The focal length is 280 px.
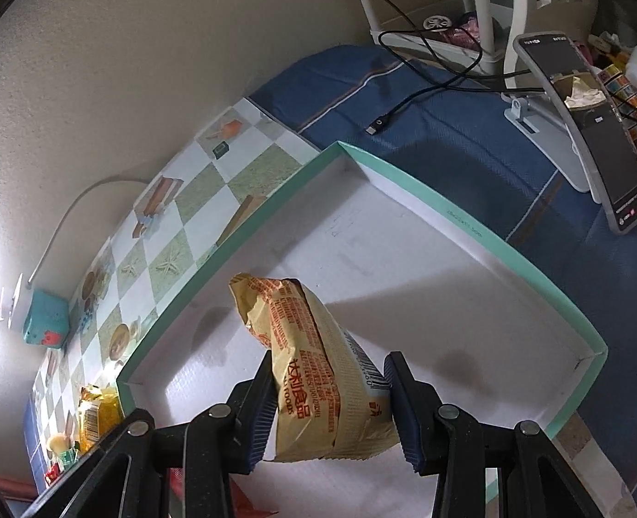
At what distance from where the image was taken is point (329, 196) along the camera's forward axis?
0.217 meters

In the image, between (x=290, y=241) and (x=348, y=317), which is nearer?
(x=348, y=317)

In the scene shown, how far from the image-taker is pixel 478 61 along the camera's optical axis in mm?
222

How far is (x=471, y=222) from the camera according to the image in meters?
0.143

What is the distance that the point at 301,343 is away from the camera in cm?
9.7

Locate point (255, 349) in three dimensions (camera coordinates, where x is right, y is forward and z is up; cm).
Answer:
(-4.5, 18.9, -6.3)

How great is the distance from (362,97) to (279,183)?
0.444 ft

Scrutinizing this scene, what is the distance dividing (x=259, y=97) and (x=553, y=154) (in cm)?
36.2

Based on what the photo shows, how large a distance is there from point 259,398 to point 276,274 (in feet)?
0.434

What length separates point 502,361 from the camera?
128 millimetres

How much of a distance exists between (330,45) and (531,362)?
1.629 feet

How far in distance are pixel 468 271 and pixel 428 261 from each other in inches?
1.06

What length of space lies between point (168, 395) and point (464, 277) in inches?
9.84

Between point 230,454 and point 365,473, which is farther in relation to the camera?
point 365,473

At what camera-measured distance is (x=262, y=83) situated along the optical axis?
371mm

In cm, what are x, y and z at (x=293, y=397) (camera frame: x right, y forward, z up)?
(-0.8, 8.2, -4.4)

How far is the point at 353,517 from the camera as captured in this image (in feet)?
0.380

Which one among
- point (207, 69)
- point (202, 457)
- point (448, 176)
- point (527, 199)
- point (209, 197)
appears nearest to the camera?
point (202, 457)

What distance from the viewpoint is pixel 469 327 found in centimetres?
14.4

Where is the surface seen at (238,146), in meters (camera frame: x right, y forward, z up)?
(-0.095, 0.305, 0.133)

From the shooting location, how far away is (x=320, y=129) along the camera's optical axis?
0.265 metres

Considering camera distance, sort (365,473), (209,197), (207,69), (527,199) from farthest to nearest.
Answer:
(207,69) > (209,197) > (527,199) > (365,473)

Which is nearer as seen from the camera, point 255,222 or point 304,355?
point 304,355
